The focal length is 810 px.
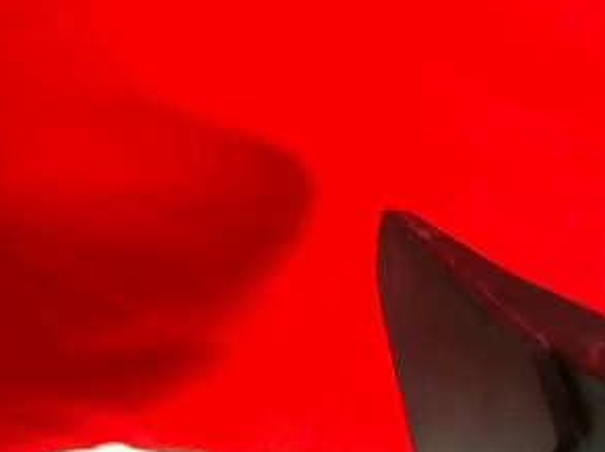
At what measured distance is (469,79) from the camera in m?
0.184

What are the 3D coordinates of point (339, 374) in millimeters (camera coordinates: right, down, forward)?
(9, 37, 215)

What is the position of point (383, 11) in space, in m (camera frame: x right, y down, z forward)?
(0.016, -0.044, 0.165)

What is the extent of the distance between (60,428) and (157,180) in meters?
0.065

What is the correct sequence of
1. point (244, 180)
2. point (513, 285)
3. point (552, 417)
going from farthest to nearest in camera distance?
point (244, 180) → point (513, 285) → point (552, 417)

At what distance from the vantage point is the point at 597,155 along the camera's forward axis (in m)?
0.212

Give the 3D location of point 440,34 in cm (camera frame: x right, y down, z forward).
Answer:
(2.9, -4.1, 17.4)

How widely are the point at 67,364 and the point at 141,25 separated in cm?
7.8

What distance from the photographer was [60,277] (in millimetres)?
165

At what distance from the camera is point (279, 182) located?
175 millimetres

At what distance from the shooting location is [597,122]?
0.677 feet

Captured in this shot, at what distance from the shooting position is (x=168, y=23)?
0.145 m

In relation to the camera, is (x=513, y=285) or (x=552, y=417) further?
(x=513, y=285)

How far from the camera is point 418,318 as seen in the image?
5.07 inches

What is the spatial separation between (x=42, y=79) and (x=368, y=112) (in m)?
0.071

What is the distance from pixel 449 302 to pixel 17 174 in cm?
8.2

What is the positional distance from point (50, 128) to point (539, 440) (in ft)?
0.322

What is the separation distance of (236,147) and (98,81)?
0.033 meters

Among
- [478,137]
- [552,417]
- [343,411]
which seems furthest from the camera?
[343,411]

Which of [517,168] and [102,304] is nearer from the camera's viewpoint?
[102,304]

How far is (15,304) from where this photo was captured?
0.164 metres

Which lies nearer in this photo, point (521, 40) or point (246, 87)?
point (246, 87)

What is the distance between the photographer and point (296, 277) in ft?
0.631
